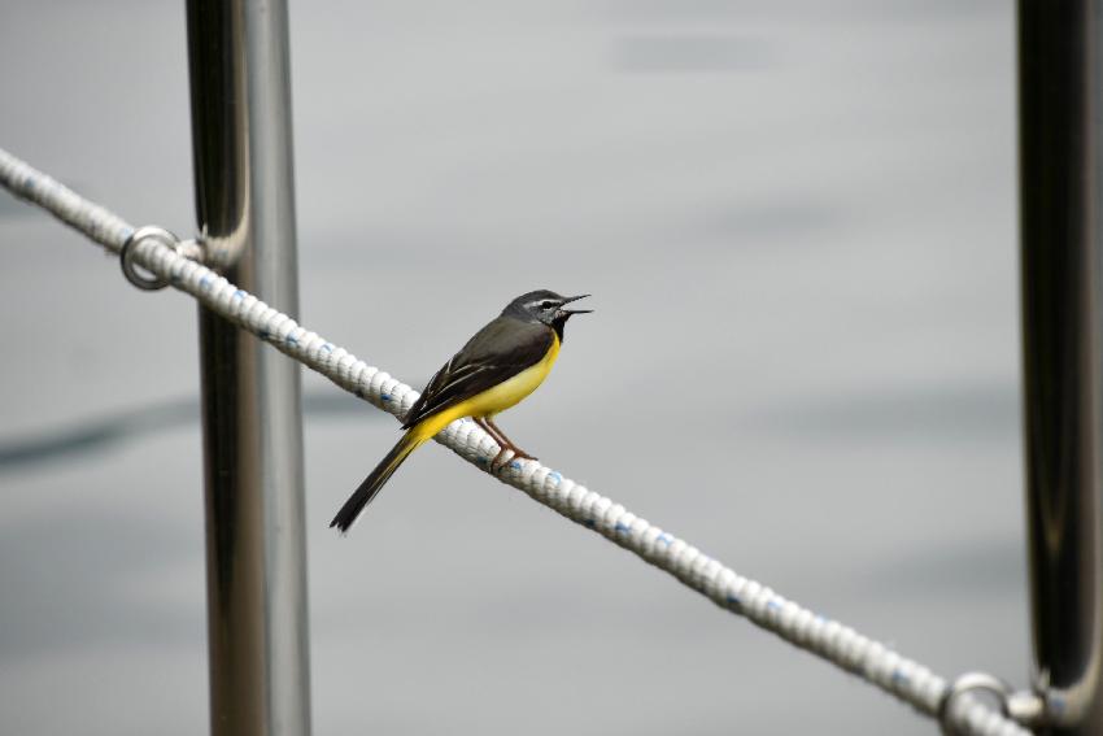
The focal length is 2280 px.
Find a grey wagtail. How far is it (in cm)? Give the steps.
Pixel: (478, 386)
Endpoints: (332, 526), (587, 295)
Span in pixels = √((587 − 332)² + (526 − 295)²) = 344 px
Actual span ≈ 17.0 cm
Distance = focal length × actual span ÷ span in pixels = 2280 × 17.0 ÷ 344 = 112.7 cm
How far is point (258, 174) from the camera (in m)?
1.062
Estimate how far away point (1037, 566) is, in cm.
74.1
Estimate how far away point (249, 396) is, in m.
1.074
